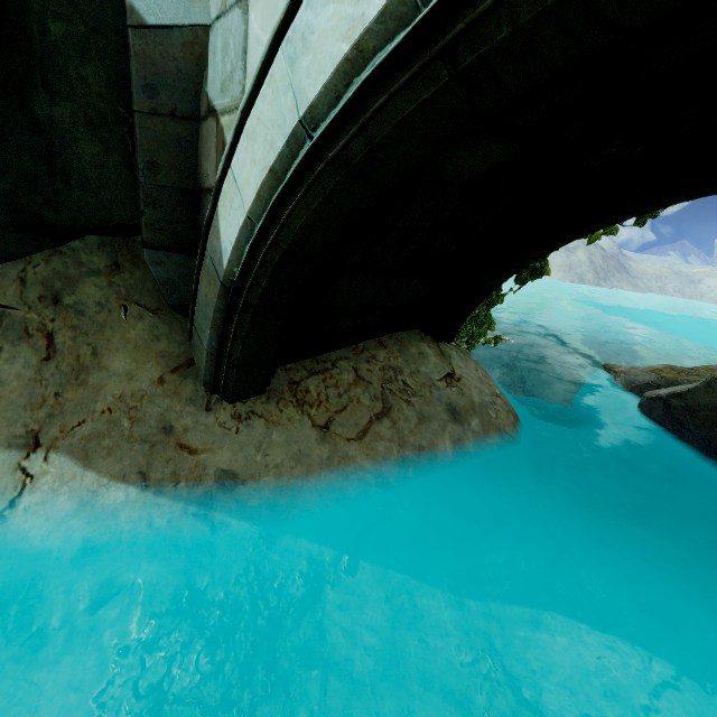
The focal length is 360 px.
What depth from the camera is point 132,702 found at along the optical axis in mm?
2494

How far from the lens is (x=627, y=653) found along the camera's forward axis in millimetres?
3168

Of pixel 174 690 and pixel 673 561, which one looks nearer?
pixel 174 690

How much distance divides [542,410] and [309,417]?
934 centimetres

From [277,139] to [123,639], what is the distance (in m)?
3.70

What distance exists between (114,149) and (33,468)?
326 cm

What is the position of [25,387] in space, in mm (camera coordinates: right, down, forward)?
(-3174, 272, 3414)

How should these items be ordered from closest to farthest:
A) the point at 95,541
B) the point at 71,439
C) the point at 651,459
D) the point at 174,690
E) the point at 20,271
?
the point at 174,690, the point at 95,541, the point at 71,439, the point at 20,271, the point at 651,459

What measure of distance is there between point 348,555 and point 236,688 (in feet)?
4.16

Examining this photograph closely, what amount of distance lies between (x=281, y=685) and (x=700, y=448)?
676cm

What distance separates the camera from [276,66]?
206 cm

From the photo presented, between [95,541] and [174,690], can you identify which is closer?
[174,690]

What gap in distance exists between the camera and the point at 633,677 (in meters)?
3.02

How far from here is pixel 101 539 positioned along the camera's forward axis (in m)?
3.04

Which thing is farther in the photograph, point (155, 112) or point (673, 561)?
point (673, 561)

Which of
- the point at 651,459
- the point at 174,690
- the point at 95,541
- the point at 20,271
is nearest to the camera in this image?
the point at 174,690

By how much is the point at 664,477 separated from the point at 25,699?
7873mm

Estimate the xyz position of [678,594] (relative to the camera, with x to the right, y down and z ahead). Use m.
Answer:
(3.31, 2.44, 3.71)

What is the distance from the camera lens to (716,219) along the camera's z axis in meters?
60.1

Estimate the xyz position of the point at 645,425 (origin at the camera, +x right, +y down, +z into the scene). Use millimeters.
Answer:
(5354, 1242, 6680)

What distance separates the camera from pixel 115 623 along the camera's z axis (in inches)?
108

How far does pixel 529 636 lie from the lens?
3.37 meters

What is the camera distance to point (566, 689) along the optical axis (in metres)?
3.01
